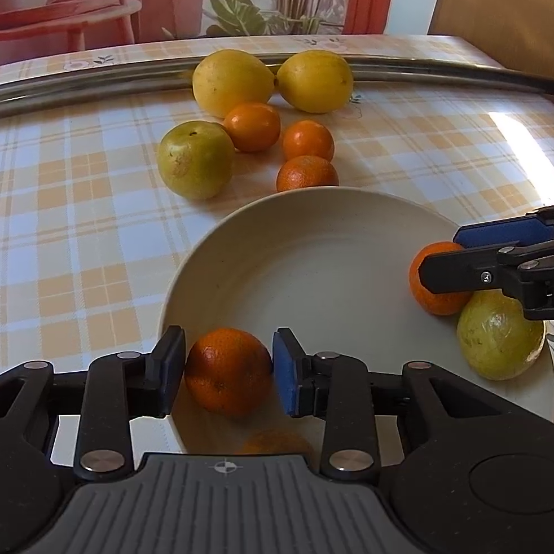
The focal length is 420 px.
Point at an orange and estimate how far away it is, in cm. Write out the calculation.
Position in the image: (228, 376)
Opposite edges: (218, 414), (241, 330)
Size in pixels = sqrt((241 - 218)^2 + (414 - 330)^2) = 87 px
True size ≈ 3.0 cm
Depth = focal length * true size / size in pixels = 420 * 3.0 / 87 = 14.5 cm
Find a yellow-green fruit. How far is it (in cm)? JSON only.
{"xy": [496, 335], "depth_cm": 15.9}
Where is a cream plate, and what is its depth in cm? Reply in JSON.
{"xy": [319, 262], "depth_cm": 22.3}
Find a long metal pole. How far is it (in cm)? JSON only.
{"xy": [64, 97], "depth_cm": 31.7}
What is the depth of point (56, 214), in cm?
24.3
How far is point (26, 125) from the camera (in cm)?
30.4
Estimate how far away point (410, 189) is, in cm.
28.4
